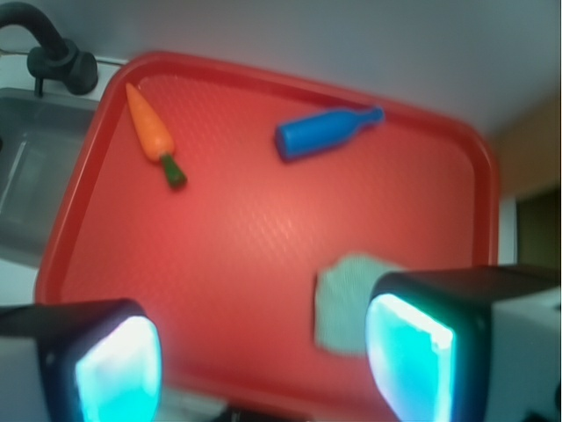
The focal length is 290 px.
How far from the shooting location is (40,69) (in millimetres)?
259

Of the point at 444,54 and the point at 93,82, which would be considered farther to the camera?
the point at 93,82

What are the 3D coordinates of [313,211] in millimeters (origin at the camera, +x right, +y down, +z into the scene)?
(44, -4, 274)

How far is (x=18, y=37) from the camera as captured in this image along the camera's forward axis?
287 millimetres

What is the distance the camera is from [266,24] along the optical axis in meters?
0.242

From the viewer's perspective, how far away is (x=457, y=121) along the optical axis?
29.1 cm

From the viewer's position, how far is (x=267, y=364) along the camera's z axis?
0.798ft

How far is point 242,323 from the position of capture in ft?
0.818

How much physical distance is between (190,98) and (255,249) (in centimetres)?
16.7

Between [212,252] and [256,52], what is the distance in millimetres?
194

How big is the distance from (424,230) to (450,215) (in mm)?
34

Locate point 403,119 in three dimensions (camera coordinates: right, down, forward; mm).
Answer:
(140, -98, 291)

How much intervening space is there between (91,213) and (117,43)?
177 mm

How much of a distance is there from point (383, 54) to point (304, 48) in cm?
7.0

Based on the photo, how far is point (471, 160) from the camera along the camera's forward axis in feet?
0.968

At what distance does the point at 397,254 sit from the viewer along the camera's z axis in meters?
0.270

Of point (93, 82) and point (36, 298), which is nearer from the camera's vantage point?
point (36, 298)

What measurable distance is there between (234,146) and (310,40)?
0.117 metres

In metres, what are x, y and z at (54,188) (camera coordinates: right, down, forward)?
(-0.209, -0.026, 0.272)

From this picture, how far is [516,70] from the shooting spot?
0.223 metres
